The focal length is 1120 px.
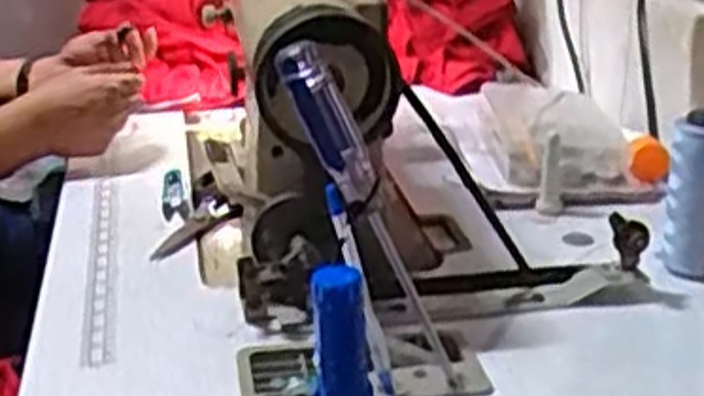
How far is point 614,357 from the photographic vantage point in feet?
2.462

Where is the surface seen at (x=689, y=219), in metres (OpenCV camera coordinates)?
(0.238, 0.015, 0.805)

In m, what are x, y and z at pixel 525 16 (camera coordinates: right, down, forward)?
(0.203, -0.213, 1.320)

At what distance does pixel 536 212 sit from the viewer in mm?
929

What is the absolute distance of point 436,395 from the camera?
0.664 m

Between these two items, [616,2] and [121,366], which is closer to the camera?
[121,366]

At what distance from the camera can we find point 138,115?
3.737 feet

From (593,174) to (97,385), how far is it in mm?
480

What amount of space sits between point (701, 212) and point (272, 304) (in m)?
0.308

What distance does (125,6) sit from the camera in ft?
4.788

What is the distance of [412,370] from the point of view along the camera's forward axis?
69.0 cm

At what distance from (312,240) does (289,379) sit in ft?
0.420

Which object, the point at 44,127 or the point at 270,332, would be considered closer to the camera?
the point at 270,332

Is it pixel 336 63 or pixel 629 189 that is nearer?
pixel 336 63

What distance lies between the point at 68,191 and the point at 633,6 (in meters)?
0.560

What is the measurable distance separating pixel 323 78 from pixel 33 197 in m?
1.037

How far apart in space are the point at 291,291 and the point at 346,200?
0.149 m

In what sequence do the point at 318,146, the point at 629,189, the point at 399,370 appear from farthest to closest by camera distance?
the point at 629,189 > the point at 399,370 > the point at 318,146

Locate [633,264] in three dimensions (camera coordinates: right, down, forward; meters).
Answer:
(0.193, 0.046, 0.781)

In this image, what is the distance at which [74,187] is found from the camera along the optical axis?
1.021 meters

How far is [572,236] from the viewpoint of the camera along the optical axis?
0.892m

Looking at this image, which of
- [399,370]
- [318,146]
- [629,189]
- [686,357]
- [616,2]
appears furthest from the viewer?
[616,2]

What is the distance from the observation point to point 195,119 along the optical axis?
1187 millimetres
